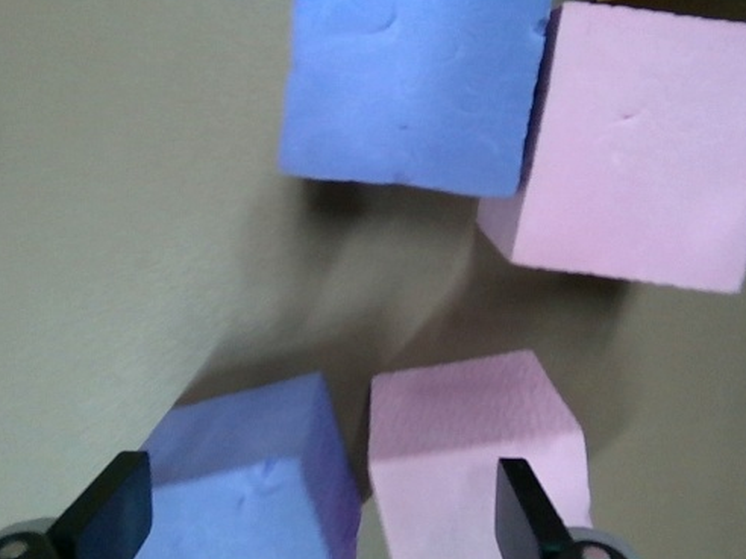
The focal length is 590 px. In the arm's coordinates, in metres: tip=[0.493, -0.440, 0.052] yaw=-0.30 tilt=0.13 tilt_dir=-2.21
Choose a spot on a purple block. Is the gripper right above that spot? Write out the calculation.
Purple block: pixel (252, 517)
Going straight down, the gripper lands at: (329, 456)
Error right in the picture ~ -0.020 m
Error up in the picture ~ -0.008 m
Picture right, in the arm's axes = (cos(yaw), sin(yaw)) = (cos(-0.30), sin(-0.30)) = (0.955, -0.296)
Picture up, in the arm's axes = (-sin(yaw), cos(yaw)) = (0.296, 0.955)
Move = error right * picture right + error up * picture up = -0.020 * (0.955, -0.296) + (-0.008) * (0.296, 0.955) = (-0.021, -0.002) m
Target = tip + move = (0.493, -0.440) + (-0.021, -0.002) = (0.472, -0.442) m
Length of the move = sqrt((-0.021)**2 + (-0.002)**2) = 0.021 m
Lined up (within 0.02 m)? 0.021 >= 0.02, so no
